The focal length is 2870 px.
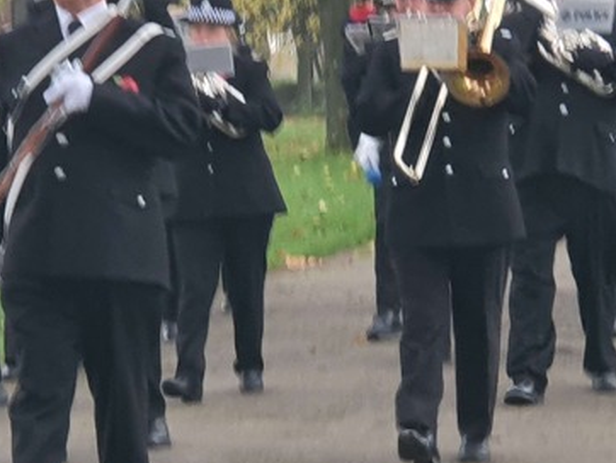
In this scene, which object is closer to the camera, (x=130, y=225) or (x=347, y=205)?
(x=130, y=225)

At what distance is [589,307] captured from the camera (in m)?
12.7

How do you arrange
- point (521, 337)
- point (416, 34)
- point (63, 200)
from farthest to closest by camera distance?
point (521, 337)
point (416, 34)
point (63, 200)

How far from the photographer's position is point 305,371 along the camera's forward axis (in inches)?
538

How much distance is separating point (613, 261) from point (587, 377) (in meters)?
0.58

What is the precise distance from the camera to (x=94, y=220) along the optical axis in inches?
326

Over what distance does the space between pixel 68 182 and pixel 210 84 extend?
4699 mm

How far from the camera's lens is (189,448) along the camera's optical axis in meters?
11.1

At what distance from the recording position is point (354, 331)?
15.5 metres

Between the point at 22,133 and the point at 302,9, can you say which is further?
the point at 302,9

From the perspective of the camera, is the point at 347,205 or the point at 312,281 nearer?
the point at 312,281

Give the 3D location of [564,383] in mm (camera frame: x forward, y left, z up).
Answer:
(12967, -1150, -685)

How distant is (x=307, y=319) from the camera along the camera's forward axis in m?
16.3

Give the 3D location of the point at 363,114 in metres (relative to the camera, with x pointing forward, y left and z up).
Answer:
(10.60, -0.20, 0.43)

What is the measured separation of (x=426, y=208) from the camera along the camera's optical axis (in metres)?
10.5

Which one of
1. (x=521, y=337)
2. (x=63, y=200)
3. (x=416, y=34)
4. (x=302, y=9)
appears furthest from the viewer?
(x=302, y=9)

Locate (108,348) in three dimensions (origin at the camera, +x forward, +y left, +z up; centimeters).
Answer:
(844, 59, -34)

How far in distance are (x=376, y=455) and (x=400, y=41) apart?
1741mm

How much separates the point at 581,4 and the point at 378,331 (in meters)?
3.37

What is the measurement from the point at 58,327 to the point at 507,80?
2.63 m

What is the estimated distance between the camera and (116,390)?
8436 mm

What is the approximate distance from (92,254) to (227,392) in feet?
15.4

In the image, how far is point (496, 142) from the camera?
422 inches
